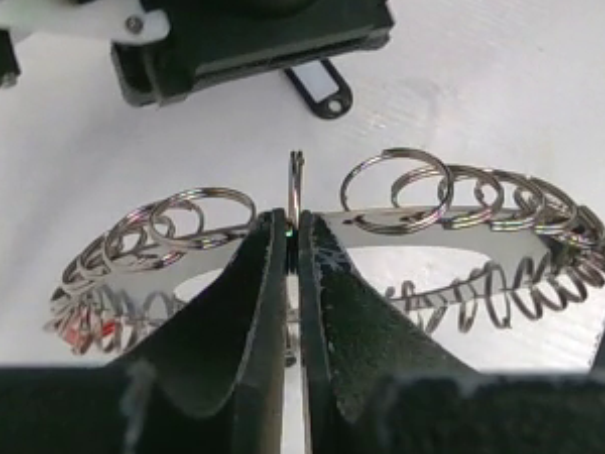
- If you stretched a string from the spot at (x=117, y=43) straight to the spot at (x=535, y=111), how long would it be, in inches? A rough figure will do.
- 8 inches.
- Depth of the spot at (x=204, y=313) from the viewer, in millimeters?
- 97 millimeters.
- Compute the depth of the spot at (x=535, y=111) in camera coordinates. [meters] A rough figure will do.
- 0.37 meters.
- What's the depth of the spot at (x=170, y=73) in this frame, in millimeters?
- 241 millimeters.
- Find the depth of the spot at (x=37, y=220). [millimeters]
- 358 millimeters.
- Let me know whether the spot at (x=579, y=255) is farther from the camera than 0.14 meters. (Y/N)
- Y.
